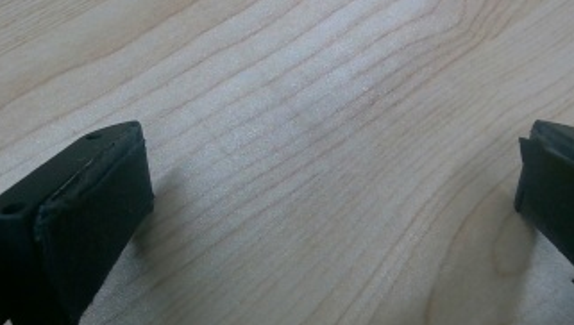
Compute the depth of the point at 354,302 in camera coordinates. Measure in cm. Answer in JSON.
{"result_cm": 9.0}
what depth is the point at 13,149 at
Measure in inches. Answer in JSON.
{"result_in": 4.2}
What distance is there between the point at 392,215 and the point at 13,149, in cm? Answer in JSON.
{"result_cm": 10.1}
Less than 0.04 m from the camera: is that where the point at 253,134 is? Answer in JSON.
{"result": false}
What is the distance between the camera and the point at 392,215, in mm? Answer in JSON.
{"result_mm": 96}
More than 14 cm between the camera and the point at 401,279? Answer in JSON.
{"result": false}
